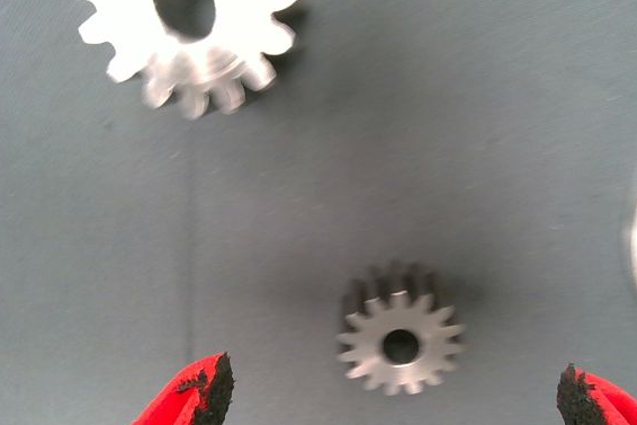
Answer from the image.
Prompt: Is the smaller gear at (400, 343) the wrong answer to 'which is more to the right in this image, the smaller gear at (400, 343) or the larger gear at (123, 26)?'
Response: no

Prompt: Suppose both were swapped for identical balls at the same spots. Which ball would appear tinier, the smaller gear at (400, 343) or the larger gear at (123, 26)?
Response: the smaller gear

Prompt: To carry the larger gear at (123, 26) over to the smaller gear at (400, 343), should the arm head toward the right side of the frame?
Response: yes

Prompt: Considering only the smaller gear at (400, 343) and the larger gear at (123, 26), is the larger gear at (123, 26) in the foreground or the background?
Response: the foreground

